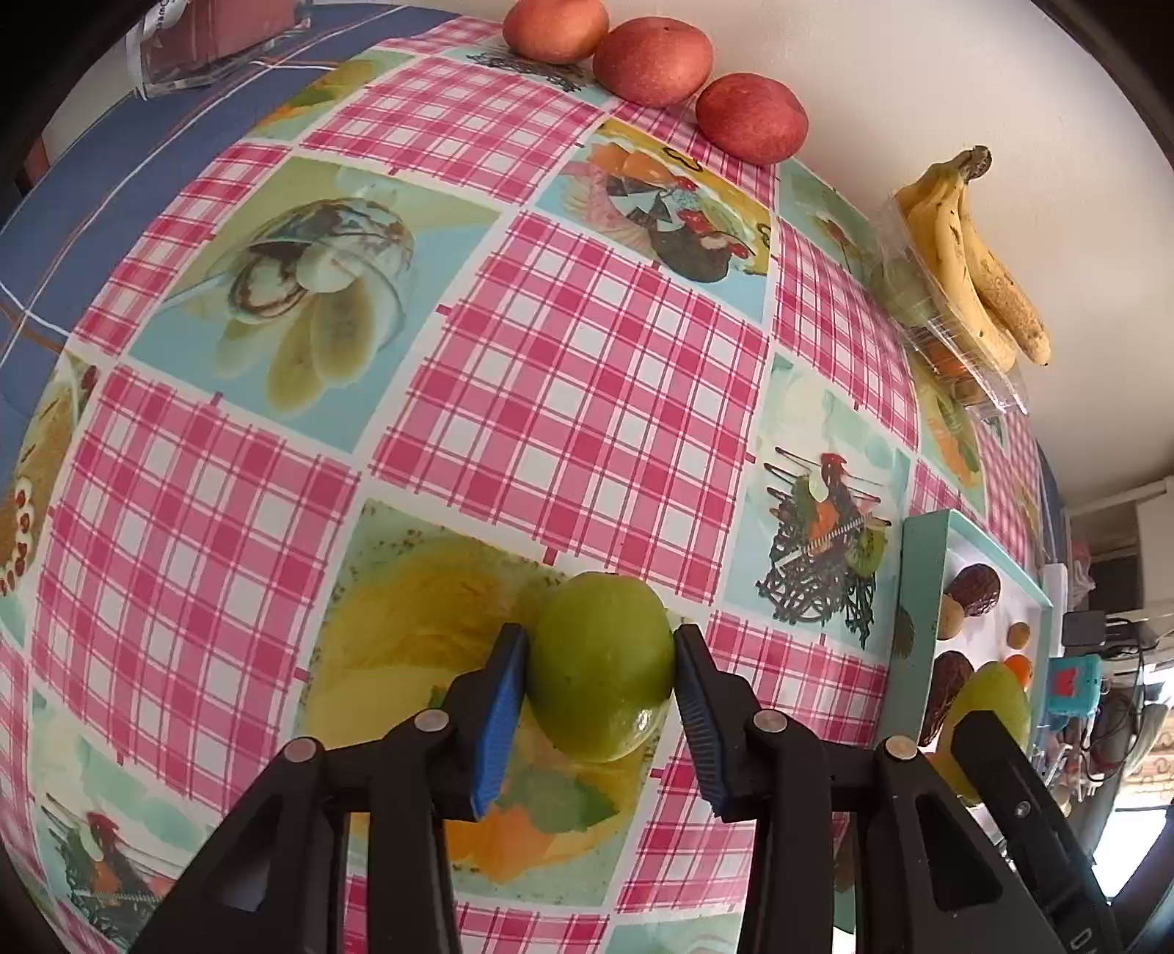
Q1. Width across the green fruit at pixel (601, 641), please. Give it in inches. Answer in JSON.
A1. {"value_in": 1.4}

